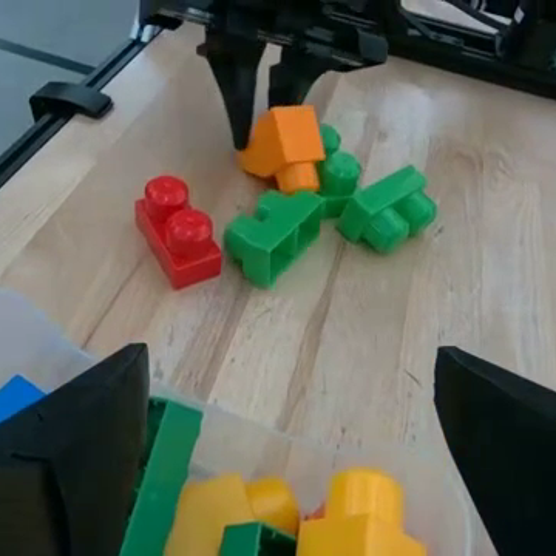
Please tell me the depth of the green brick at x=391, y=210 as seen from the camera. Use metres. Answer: 0.323 m
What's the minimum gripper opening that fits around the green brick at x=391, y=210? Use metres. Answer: 0.041 m
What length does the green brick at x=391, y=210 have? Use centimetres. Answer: 6.1 cm
